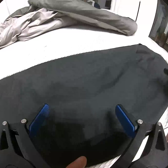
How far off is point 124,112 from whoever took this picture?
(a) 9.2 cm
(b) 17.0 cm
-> a
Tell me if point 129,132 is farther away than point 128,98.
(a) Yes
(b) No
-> b
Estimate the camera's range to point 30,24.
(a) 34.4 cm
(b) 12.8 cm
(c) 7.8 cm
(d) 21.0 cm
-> a
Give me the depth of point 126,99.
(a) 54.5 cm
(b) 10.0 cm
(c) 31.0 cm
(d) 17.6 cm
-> d
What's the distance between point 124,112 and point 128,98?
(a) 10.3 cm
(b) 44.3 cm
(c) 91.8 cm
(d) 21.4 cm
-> a
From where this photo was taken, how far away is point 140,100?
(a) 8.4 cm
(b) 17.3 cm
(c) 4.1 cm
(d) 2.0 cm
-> b
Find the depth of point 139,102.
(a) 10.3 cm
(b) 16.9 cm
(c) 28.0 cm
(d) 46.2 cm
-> b
